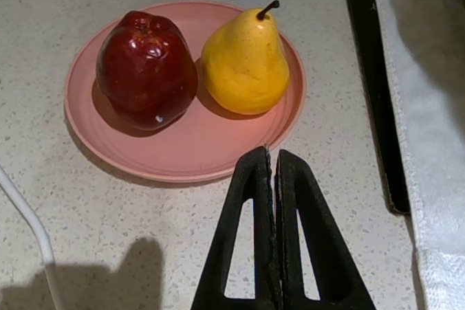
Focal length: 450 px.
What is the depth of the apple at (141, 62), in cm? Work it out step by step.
Actual size ≈ 7.6 cm
Edge pixels: (115, 27), (180, 115)
Size in pixels = √((180 − 115)² + (115 − 27)²) = 109 px
Depth = focal length × actual size / size in pixels = 450 × 7.6 / 109 = 31.4 cm
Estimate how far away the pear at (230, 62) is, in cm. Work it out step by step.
Actual size ≈ 6.3 cm
Edge pixels: (201, 67), (284, 54)
Size in pixels = √((284 − 201)² + (67 − 54)²) = 84 px
Depth = focal length × actual size / size in pixels = 450 × 6.3 / 84 = 33.8 cm
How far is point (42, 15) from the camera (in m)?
0.422
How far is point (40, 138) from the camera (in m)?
0.351
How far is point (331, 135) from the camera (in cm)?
35.6
